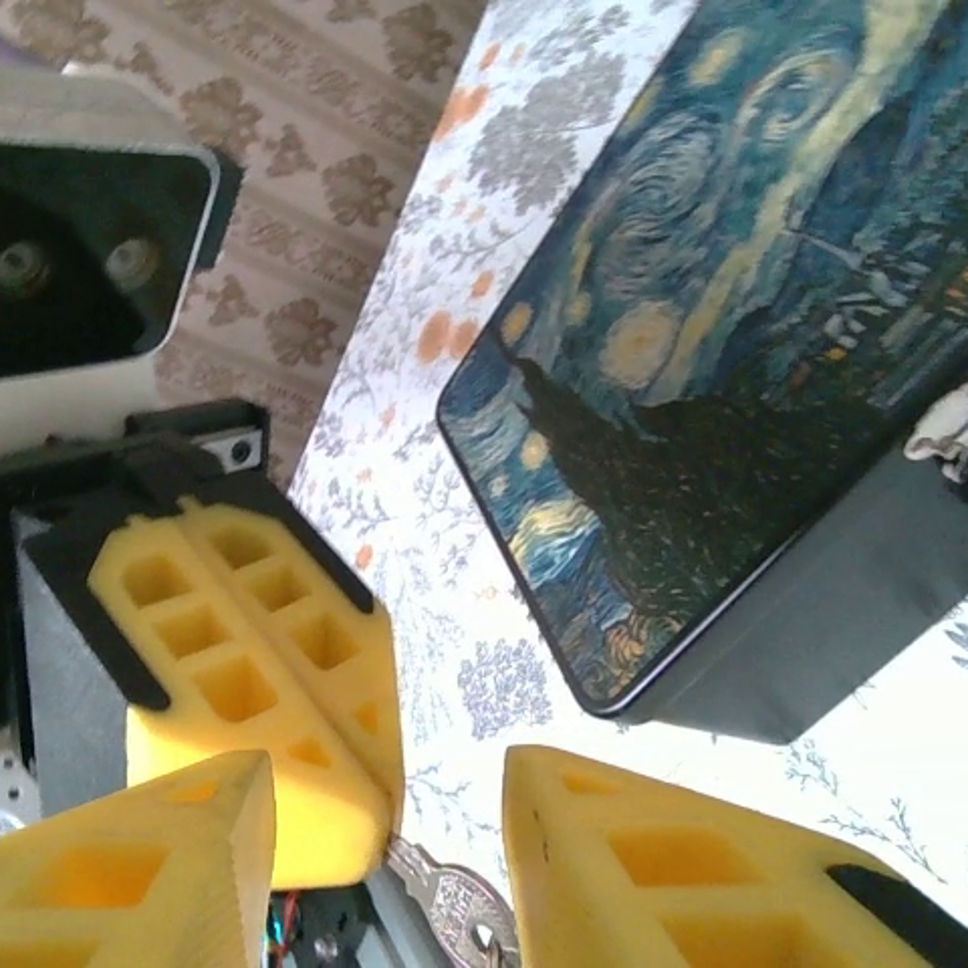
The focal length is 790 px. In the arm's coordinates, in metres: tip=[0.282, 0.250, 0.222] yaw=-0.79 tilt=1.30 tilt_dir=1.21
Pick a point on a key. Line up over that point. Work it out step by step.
Key: pixel (448, 902)
Going straight down, the gripper lands at: (929, 873)
Gap right in the picture ≈ -0.262 m
Gap up in the picture ≈ 0.035 m, ignoring height (the point only appears below the landing spot because of the viewpoint)
Picture right, in the arm's axes = (cos(yaw), sin(yaw)) = (cos(-0.79), sin(-0.79)) = (0.704, -0.710)
Picture up, in the arm's axes = (-sin(yaw), cos(yaw)) = (0.710, 0.704)
Move = gap right × picture right + gap up × picture up = -0.262 × (0.704, -0.710) + 0.035 × (0.710, 0.704) = (-0.160, 0.211) m
New position = tip + move = (0.282, 0.250) + (-0.160, 0.211) = (0.122, 0.461) m
Length of the move = √((-0.160)² + 0.211²) = 0.265 m
Already lined up (within 0.02 m)? 0.265 ≥ 0.02, so no
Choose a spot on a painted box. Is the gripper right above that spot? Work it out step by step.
Painted box: pixel (737, 303)
Going straight down, the gripper lands at: (929, 873)
Gap right in the picture ≈ 0.010 m, ignoring height (the point only appears left of the landing spot because of the viewpoint)
Gap up in the picture ≈ 0.148 m
Picture right, in the arm's axes = (cos(yaw), sin(yaw)) = (cos(-0.79), sin(-0.79)) = (0.704, -0.710)
Picture up, in the arm's axes = (-sin(yaw), cos(yaw)) = (0.710, 0.704)
Move = gap right × picture right + gap up × picture up = 0.010 × (0.704, -0.710) + 0.148 × (0.710, 0.704) = (0.112, 0.097) m
New position = tip + move = (0.282, 0.250) + (0.112, 0.097) = (0.394, 0.347) m
Length of the move = √(0.112² + 0.097²) = 0.148 m
Lined up (within 0.02 m)? 0.148 ≥ 0.02, so no
